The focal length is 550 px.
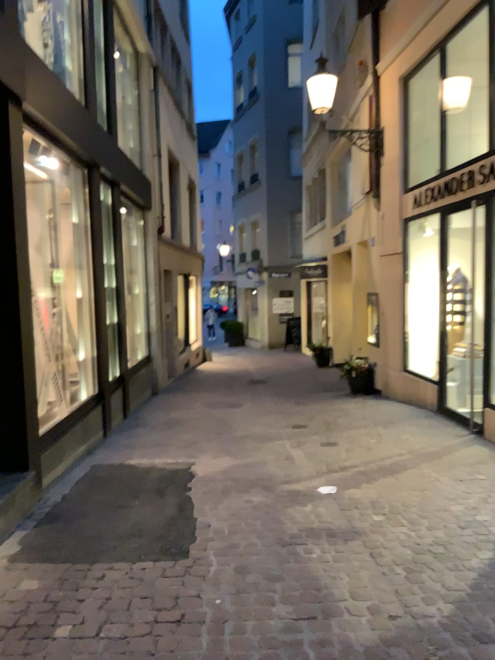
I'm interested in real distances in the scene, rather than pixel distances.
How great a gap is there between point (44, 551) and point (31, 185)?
2512 millimetres

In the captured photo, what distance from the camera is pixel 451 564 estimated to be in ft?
9.75

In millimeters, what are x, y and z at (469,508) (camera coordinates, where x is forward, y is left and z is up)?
(3809, -1529, -1271)

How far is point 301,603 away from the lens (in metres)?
2.61

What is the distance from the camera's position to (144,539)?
3.38m

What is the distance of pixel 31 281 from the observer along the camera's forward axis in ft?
13.0

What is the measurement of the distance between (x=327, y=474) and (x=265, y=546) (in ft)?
4.90

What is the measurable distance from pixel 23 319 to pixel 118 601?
205 cm

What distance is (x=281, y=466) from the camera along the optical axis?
482 centimetres

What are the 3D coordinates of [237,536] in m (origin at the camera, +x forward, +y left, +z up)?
(3.37, 0.06, -1.30)

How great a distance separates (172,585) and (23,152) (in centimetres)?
297

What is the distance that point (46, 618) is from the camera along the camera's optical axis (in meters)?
2.47

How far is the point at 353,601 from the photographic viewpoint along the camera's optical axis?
2.63 metres

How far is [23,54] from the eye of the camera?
144 inches

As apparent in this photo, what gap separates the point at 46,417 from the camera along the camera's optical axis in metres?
4.48

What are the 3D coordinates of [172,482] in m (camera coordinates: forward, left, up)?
(4.43, 0.59, -1.27)
